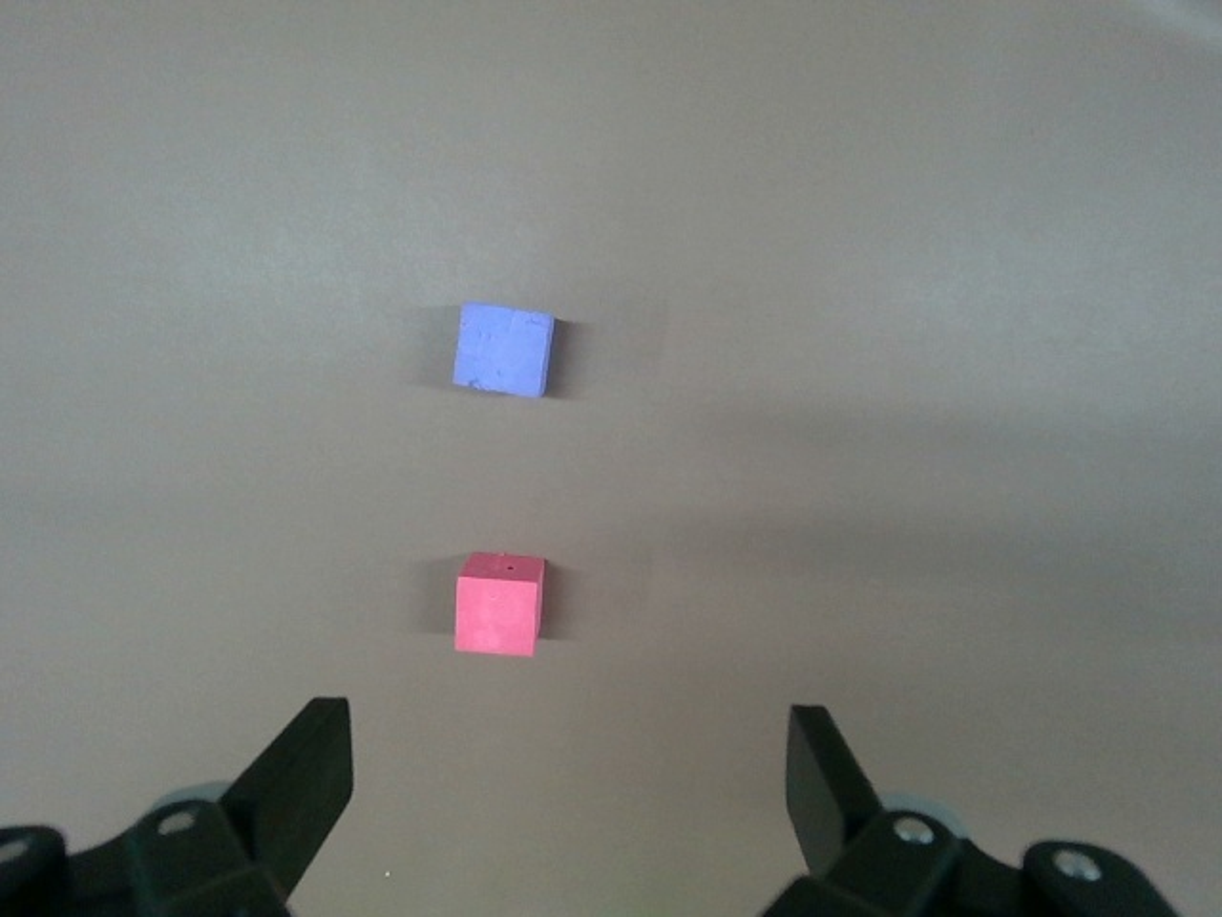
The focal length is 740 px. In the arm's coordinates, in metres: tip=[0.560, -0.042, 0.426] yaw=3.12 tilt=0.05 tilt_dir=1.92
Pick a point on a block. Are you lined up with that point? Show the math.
Block: at (503, 354)
Going straight down, the gripper lands at: (594, 471)
Offset right in the image ≈ -0.062 m
Offset up in the image ≈ 0.093 m
Image right, in the arm's axes = (cos(yaw), sin(yaw)) = (cos(3.12), sin(3.12)) = (-1.000, 0.022)
Image up, in the arm's axes = (-sin(yaw), cos(yaw)) = (-0.022, -1.000)
Move = offset right × image right + offset up × image up = -0.062 × (-1.000, 0.022) + 0.093 × (-0.022, -1.000) = (0.060, -0.094) m
Goal = tip + move = (0.560, -0.042) + (0.060, -0.094) = (0.620, -0.136) m
Length of the move = √(0.060² + (-0.094)²) = 0.112 m
Lined up (within 0.02 m)? 0.112 ≥ 0.02, so no
